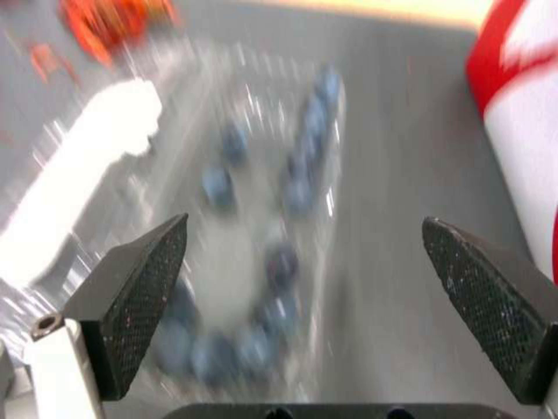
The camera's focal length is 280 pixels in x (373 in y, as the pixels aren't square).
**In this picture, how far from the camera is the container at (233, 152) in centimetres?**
about 22.2 centimeters

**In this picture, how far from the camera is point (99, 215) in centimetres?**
about 18.9 centimeters

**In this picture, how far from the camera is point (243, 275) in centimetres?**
about 17.2 centimeters

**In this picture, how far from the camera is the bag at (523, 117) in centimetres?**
about 19.1 centimeters

